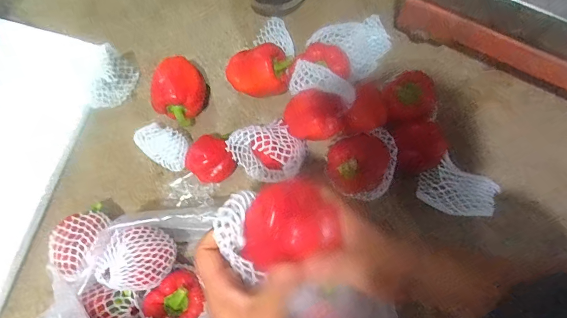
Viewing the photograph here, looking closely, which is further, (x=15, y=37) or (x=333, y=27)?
(x=15, y=37)

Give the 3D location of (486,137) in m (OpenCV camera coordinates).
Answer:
(0.361, -0.037, 0.608)

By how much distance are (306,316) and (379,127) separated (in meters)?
0.309

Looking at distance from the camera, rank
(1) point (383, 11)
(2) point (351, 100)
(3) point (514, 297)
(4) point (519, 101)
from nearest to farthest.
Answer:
1. (3) point (514, 297)
2. (2) point (351, 100)
3. (4) point (519, 101)
4. (1) point (383, 11)

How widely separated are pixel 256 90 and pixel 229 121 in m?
0.092

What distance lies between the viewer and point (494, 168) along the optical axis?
0.606 m

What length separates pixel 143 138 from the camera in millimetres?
611

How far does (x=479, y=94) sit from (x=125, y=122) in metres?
0.657

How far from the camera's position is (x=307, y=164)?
1.996 ft

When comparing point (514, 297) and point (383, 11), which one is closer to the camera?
point (514, 297)

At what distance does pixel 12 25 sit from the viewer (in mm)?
699

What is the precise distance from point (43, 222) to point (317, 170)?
1.707ft

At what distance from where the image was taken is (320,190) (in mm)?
349

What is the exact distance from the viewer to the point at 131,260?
1.618 feet

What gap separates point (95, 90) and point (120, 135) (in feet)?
0.298

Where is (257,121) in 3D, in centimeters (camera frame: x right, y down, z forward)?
(-5.0, -7.0, 65.1)

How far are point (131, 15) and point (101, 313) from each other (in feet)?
1.868

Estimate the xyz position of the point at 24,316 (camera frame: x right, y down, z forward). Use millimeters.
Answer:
(-473, 287, 617)

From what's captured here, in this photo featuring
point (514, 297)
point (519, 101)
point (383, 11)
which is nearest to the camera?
point (514, 297)

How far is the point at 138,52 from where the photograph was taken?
701mm

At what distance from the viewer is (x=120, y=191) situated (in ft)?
2.119

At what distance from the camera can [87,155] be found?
653 millimetres
